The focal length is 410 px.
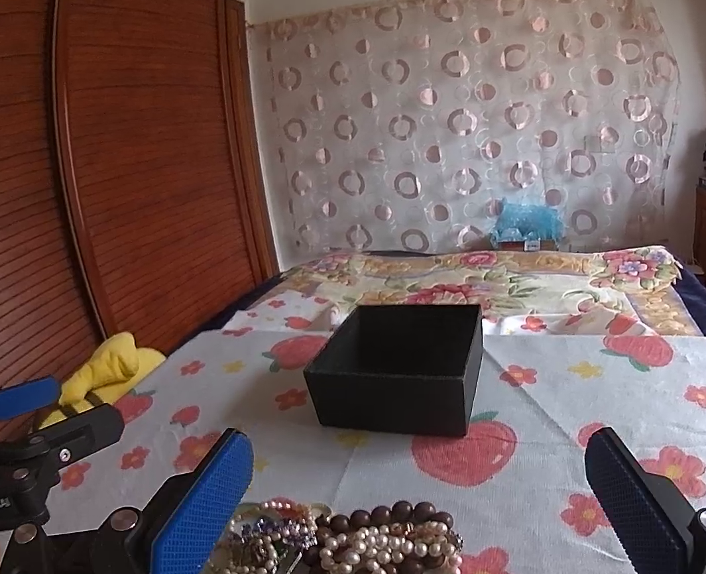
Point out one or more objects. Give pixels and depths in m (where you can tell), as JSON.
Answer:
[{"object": "open black box", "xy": [398, 376]}, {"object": "white cloth", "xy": [555, 403], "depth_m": 0.299}, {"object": "bed", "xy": [488, 284], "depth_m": 1.274}, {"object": "dark wooden bead bracelet", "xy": [395, 516]}]

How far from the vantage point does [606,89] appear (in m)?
1.587

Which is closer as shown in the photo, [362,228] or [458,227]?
[458,227]

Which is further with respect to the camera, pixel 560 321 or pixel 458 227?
pixel 458 227

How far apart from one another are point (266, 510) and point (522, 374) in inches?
9.89

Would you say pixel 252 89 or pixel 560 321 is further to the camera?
pixel 252 89

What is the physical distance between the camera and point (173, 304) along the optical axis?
3.723ft

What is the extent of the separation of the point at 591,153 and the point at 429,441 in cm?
201.9

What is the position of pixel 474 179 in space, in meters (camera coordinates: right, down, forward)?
(0.628, -0.576, 2.045)

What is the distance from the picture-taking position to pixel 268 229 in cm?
250.5

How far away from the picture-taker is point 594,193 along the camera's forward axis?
5.928 feet

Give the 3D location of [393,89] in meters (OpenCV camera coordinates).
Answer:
(0.180, -1.063, 2.005)

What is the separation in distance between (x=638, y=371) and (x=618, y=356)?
3.3 cm

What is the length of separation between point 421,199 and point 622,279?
4.091ft

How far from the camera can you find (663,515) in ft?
0.172

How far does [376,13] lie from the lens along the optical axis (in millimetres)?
1877

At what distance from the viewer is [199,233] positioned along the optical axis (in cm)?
124.9

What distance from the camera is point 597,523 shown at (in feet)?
0.598
